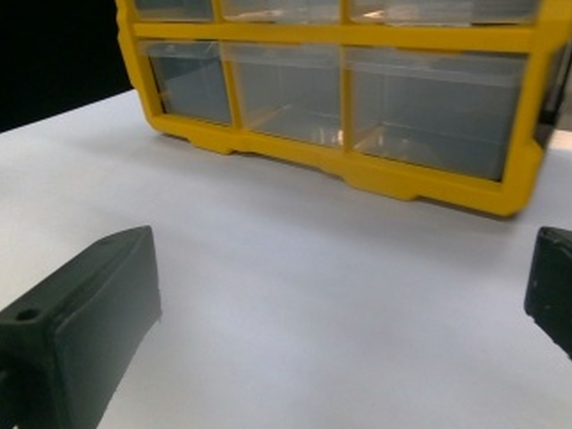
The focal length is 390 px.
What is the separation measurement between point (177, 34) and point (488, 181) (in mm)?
296

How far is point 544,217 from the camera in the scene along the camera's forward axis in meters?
0.26

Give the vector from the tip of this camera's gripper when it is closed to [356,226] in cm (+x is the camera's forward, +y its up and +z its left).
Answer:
(16.0, -0.2, -3.5)

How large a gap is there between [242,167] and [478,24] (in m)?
0.23

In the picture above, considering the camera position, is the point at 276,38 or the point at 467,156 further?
the point at 276,38

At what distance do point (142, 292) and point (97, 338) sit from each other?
0.052ft

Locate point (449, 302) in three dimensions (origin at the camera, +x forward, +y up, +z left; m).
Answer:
(0.203, -0.047, -0.088)

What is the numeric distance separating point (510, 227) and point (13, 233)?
0.36 metres

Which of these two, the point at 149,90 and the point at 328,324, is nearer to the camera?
the point at 328,324

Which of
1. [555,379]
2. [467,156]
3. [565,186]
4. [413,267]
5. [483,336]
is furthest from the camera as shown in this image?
[565,186]

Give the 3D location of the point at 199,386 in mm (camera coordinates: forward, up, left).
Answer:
(178, -78, 39)

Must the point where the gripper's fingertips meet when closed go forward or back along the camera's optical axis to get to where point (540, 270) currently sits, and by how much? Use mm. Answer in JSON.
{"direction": "back", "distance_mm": 30}

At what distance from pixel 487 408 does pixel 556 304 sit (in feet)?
0.33

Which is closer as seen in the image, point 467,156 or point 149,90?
point 467,156

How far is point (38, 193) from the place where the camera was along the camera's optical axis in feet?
1.18

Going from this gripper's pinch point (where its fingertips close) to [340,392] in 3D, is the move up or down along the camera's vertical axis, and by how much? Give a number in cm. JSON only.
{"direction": "down", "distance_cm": 7.1}

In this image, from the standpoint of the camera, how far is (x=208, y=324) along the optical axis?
209mm

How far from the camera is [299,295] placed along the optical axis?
0.22m

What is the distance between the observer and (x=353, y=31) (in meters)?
0.26

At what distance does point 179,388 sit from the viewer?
17.8 centimetres

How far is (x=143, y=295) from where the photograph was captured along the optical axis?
0.278 feet

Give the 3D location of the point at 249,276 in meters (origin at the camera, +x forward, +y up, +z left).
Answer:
(0.239, -0.038, 0.022)

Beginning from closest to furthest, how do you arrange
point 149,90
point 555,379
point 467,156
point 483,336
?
point 555,379 → point 483,336 → point 467,156 → point 149,90

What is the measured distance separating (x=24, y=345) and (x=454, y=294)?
201 mm

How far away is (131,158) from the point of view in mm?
413

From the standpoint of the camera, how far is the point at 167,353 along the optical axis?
19.7 centimetres

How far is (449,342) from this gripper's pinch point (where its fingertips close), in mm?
110
